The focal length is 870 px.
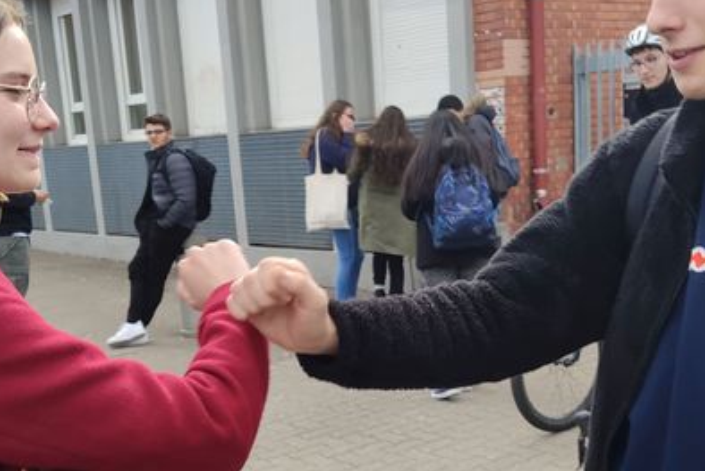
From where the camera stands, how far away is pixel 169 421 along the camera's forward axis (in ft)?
4.28

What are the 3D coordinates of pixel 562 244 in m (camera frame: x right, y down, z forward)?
(0.40, 0.02, 1.65)

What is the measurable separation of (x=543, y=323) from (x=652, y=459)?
32 cm

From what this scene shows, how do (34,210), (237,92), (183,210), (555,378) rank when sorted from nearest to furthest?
1. (555,378)
2. (183,210)
3. (237,92)
4. (34,210)

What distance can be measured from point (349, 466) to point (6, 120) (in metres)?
3.48

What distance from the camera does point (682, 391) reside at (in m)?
1.41

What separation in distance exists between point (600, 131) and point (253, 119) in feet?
13.9

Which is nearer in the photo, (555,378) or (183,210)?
(555,378)

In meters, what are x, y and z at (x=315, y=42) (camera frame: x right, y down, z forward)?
(-0.39, -2.04, 9.11)

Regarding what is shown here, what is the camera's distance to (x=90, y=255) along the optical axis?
13.6m

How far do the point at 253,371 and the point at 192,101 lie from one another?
33.2 ft

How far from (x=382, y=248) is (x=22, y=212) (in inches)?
103

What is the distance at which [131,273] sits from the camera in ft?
24.0

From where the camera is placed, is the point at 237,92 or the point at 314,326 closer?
the point at 314,326

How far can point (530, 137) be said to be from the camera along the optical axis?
712 centimetres

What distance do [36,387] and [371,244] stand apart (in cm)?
551

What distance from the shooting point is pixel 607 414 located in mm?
1559

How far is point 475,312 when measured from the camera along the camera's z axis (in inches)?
66.4

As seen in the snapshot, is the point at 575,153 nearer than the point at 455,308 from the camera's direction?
No

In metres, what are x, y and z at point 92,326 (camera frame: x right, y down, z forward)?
(-2.46, 0.86, 8.40)

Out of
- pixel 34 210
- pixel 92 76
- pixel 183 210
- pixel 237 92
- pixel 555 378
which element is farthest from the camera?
pixel 34 210

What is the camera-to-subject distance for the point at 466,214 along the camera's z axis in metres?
5.10

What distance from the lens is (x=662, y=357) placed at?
1.46 m
